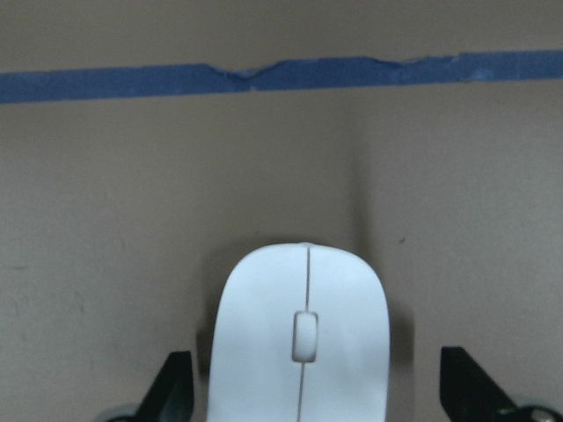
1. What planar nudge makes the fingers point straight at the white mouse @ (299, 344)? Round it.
Left 1 cm, up 2 cm
